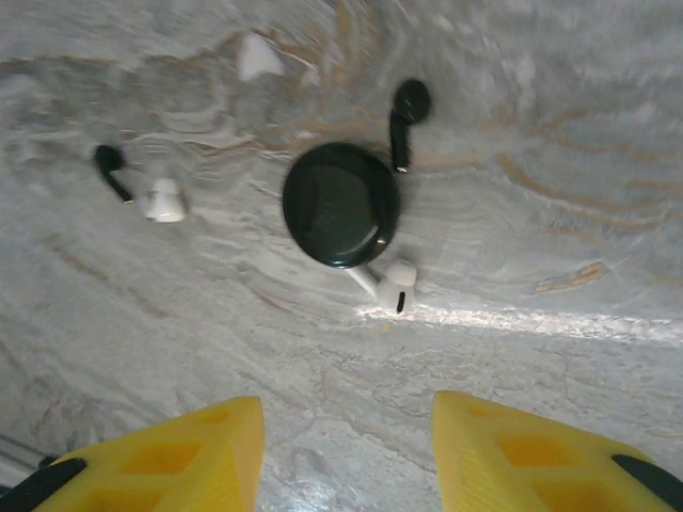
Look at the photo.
Say the depth of the white earbud located at x=393, y=286. Answer in inches.
6.5 inches
Is it the spot at pixel x=396, y=149 or the spot at pixel x=111, y=411 that's closer to the camera?
the spot at pixel x=396, y=149
Estimate depth: the table located at x=534, y=352. Answer in inches.
6.3 inches
What's the depth of the spot at pixel x=475, y=281 in this frame, in inches?
6.3 inches
Of the spot at pixel x=143, y=21 and the spot at pixel x=511, y=59, which one is farther from the camera?
the spot at pixel x=143, y=21
